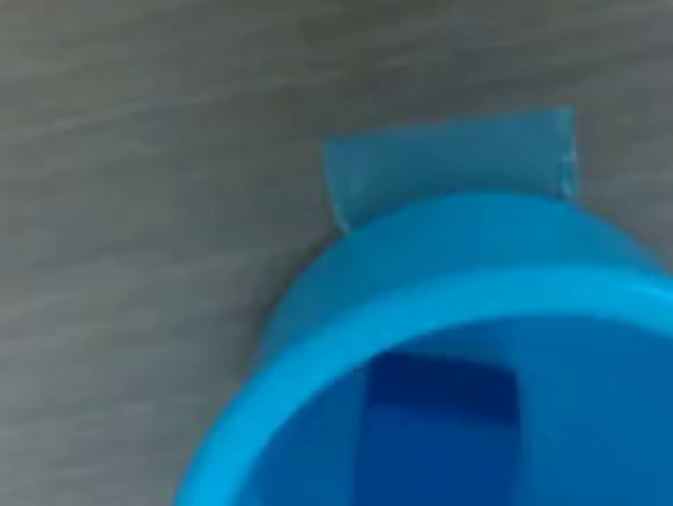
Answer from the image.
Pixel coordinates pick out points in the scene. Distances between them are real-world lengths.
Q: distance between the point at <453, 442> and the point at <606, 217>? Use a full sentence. The point at <453, 442> and the point at <606, 217> are 0.053 meters apart.
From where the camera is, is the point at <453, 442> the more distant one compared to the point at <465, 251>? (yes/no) Yes.
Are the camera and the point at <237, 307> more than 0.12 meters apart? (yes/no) Yes.
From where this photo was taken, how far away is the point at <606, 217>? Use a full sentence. Looking through the camera, the point at <606, 217> is about 0.251 meters away.
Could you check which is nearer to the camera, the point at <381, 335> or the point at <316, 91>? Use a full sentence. In the comparison between the point at <381, 335> and the point at <316, 91>, the closer to the camera is the point at <381, 335>.
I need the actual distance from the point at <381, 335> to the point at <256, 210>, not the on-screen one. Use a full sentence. The point at <381, 335> and the point at <256, 210> are 0.078 meters apart.
